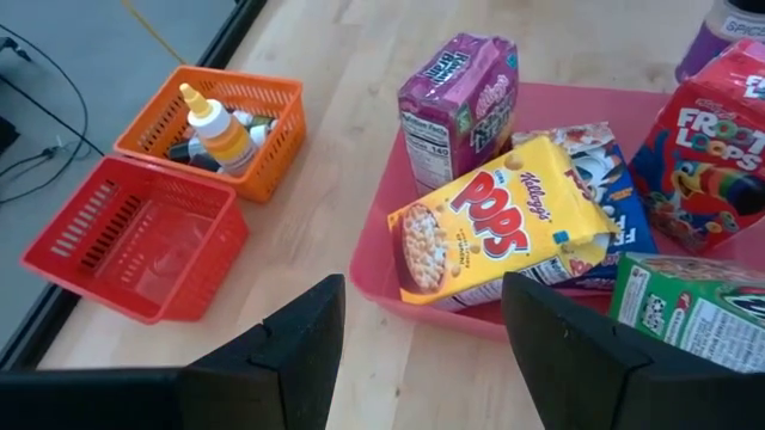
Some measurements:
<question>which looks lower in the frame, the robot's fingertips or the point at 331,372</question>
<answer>In the frame, the point at 331,372 appears lower than the robot's fingertips.</answer>
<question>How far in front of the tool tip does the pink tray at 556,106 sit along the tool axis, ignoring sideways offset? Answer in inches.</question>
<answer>Still 8.2 in.</answer>
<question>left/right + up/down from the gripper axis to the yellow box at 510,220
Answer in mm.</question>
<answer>You'd move 62 mm to the right and 22 mm down.</answer>
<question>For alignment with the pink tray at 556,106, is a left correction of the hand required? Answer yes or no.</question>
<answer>No.</answer>
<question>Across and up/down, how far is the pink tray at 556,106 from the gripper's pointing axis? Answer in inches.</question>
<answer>The alignment correction needed for the pink tray at 556,106 in the tool frame is 4.7 in to the right and 1.4 in up.</answer>
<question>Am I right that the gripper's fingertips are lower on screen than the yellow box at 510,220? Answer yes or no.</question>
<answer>Yes.</answer>
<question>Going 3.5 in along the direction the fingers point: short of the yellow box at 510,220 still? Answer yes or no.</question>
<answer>Yes.</answer>
